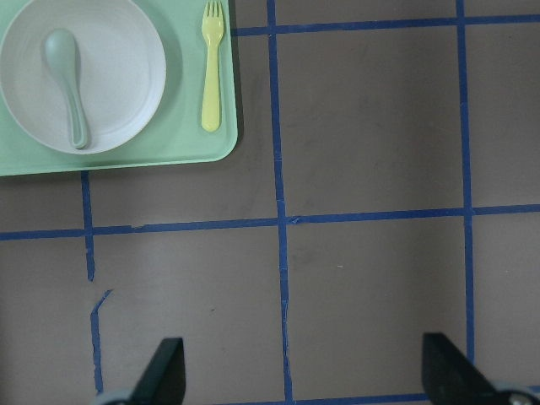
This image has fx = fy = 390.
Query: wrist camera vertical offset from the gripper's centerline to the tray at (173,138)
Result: 4.1 inches up
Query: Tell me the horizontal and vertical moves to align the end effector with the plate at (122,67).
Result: 7.8 inches left, then 7.5 inches up
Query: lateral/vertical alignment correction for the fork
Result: 3.4 inches left, then 9.8 inches up
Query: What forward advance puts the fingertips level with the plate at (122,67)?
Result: 13.3 inches
